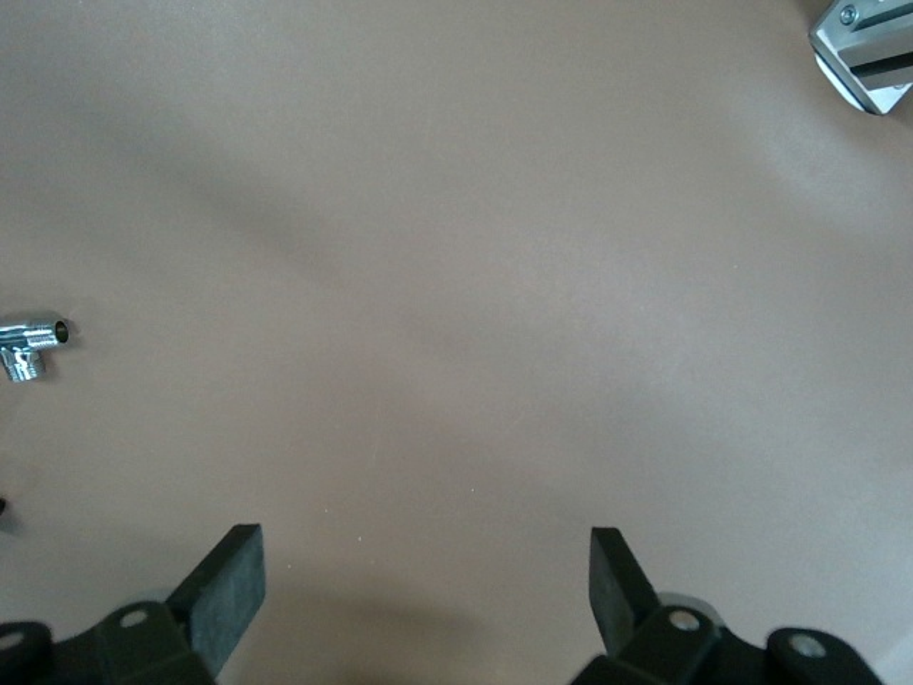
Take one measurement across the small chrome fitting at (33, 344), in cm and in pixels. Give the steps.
Real size: about 3.8 cm
Endpoints: (28, 319), (41, 375)
Size in the image = sqrt((41 - 28)^2 + (375 - 319)^2) = 57 px
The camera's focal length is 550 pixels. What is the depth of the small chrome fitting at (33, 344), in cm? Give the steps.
Distance from the camera = focal length * real size / size in the image = 550 * 3.8 / 57 = 36.7 cm
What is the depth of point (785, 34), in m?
0.362
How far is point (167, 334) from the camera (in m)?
0.368
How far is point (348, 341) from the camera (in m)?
0.385
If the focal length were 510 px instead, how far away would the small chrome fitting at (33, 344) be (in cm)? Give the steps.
Distance from the camera = focal length * real size / size in the image = 510 * 3.8 / 57 = 34.0 cm
